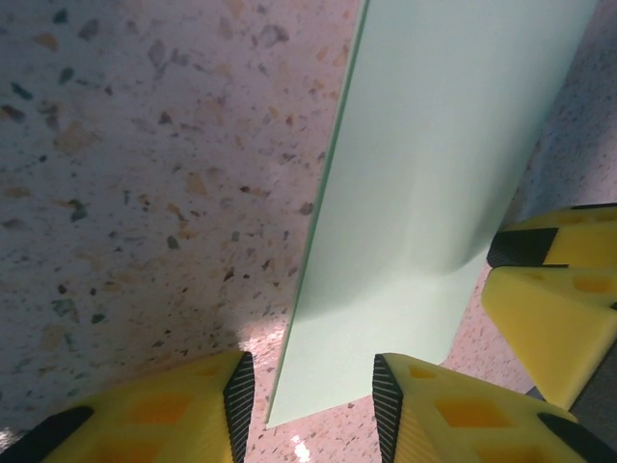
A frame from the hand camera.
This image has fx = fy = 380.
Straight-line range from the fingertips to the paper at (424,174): 62 mm.
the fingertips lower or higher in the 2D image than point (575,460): Higher.
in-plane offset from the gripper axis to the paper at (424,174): 31 mm right, then 38 mm up.
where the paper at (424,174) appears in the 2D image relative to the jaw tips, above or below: Above.
